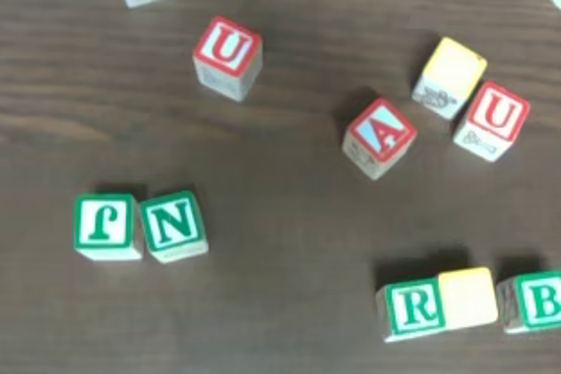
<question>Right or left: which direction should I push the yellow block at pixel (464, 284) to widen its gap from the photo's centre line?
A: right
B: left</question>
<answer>A</answer>
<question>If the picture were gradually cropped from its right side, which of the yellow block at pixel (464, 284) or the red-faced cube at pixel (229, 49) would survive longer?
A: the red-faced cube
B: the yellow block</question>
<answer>A</answer>
